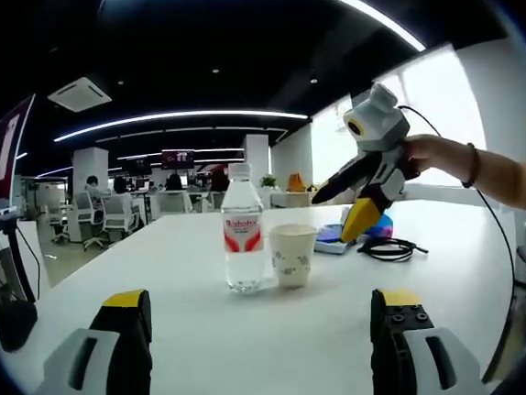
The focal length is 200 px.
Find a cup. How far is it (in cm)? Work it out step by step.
Position in the image: (291, 240)
Edge pixels: (271, 256), (311, 256)
Size in pixels = 311 - 271 = 40 px
Physical size ≈ 5.5 cm
Distance = focal length × physical size / size in pixels = 200 × 5.5 / 40 = 27.5 cm
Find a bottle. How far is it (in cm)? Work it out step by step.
Position in the image: (243, 205)
Edge pixels: (223, 228), (261, 227)
Size in pixels = √((261 - 223)² + (228 - 227)²) = 38 px
Physical size ≈ 4.8 cm
Distance = focal length × physical size / size in pixels = 200 × 4.8 / 38 = 25.3 cm
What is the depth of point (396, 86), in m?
2.023
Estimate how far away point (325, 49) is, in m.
2.057
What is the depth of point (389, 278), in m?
0.252
